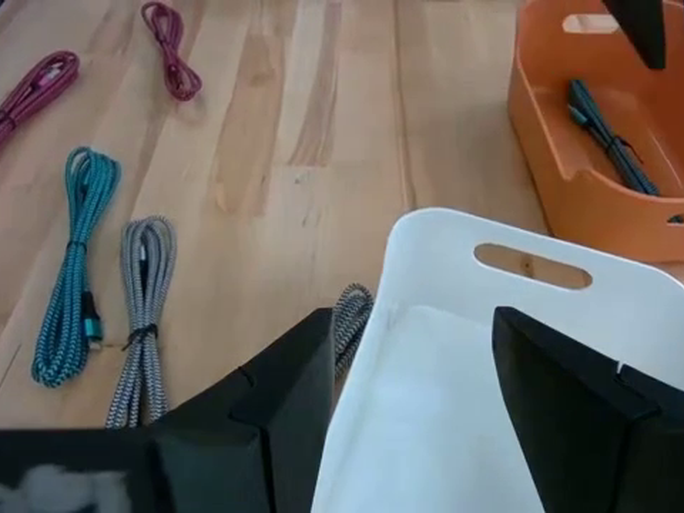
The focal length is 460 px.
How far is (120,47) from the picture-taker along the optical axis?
1.388 ft

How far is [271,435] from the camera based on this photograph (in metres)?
0.06

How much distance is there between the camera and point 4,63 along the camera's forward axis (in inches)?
16.09

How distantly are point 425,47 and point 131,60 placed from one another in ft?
0.85

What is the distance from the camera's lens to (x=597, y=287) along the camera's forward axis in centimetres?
20.8

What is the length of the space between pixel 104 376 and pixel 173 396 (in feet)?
0.13

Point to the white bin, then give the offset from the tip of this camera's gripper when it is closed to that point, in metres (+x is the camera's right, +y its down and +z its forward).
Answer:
(540, 242), offset (0.070, -0.024, 0.096)

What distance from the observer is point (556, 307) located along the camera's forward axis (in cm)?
22.9

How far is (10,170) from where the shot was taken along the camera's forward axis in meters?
0.34

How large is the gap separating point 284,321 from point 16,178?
0.712 feet

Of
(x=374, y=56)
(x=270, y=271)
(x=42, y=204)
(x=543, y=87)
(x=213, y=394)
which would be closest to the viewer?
(x=213, y=394)

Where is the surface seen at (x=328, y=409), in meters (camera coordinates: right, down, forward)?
(-0.003, 0.031, 0.096)

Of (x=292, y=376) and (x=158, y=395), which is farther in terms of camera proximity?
(x=158, y=395)

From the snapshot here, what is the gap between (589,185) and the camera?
9.48 inches

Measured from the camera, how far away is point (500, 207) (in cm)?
31.9

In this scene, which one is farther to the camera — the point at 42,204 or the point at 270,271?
the point at 42,204

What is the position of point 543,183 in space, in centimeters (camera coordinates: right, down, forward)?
(13.5, -4.9, 30.0)
